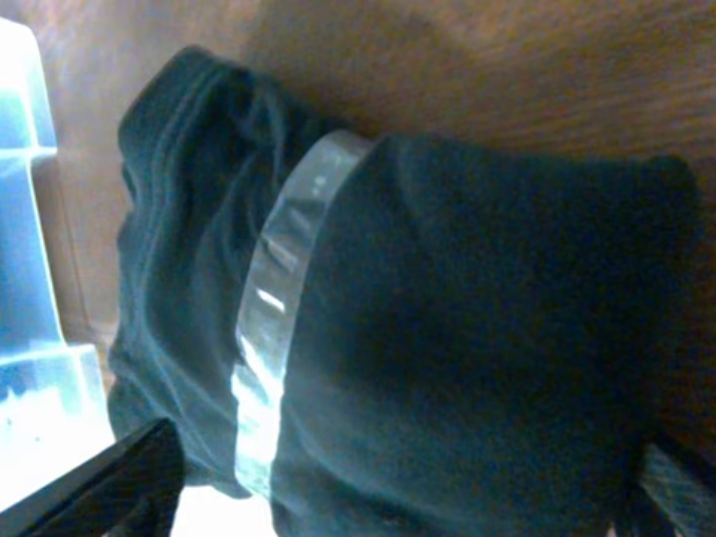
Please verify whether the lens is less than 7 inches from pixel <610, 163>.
yes
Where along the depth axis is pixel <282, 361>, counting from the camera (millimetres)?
about 92 millimetres
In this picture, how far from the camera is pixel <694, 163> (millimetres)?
about 81 millimetres
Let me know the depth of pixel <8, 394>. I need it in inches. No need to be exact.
about 12 inches
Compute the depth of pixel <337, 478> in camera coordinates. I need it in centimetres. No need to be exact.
about 9 centimetres
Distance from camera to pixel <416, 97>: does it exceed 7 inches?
no
